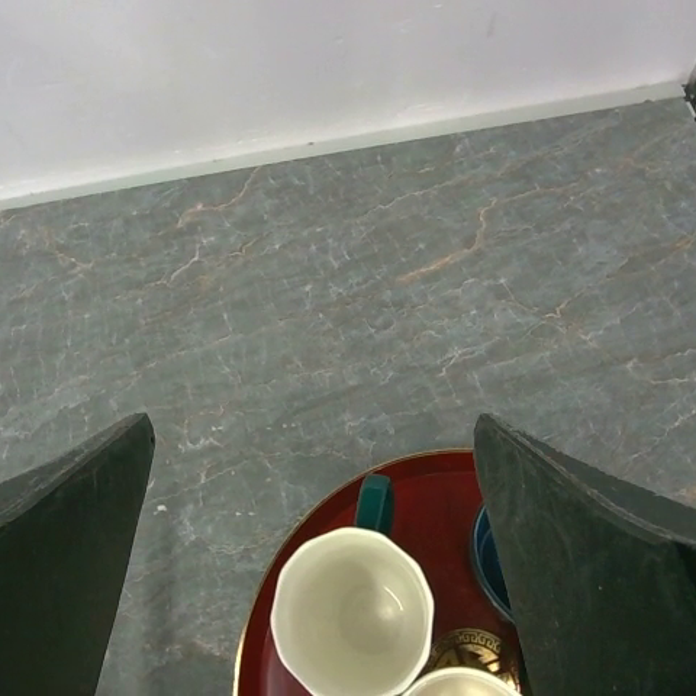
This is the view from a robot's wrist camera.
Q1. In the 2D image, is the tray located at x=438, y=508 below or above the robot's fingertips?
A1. Below.

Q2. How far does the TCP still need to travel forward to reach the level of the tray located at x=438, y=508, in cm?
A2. 9 cm.

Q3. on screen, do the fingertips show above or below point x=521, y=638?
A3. Above.

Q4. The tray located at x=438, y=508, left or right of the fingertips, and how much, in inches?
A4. Right by 3 in.

